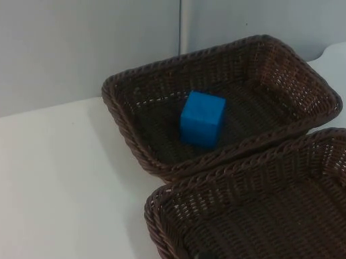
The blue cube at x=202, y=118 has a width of 0.054m.
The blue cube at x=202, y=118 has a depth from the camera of 0.525m.
